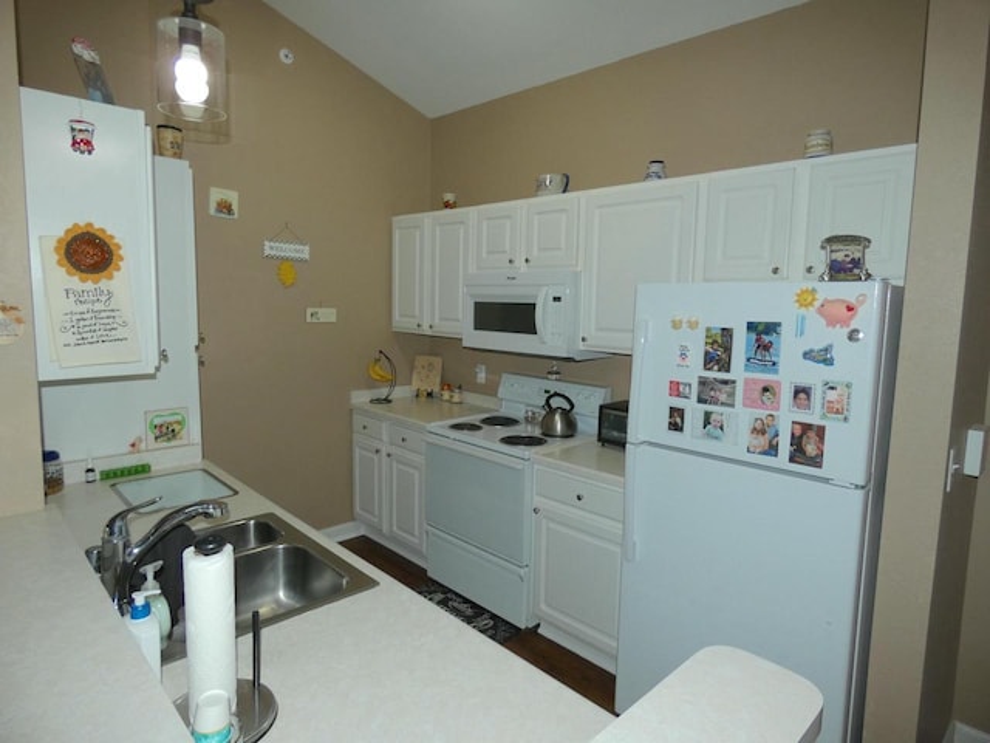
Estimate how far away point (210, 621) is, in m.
0.83
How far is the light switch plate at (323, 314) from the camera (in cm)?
361.1
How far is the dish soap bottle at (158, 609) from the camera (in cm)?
106.6
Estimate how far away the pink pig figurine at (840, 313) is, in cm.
162.1
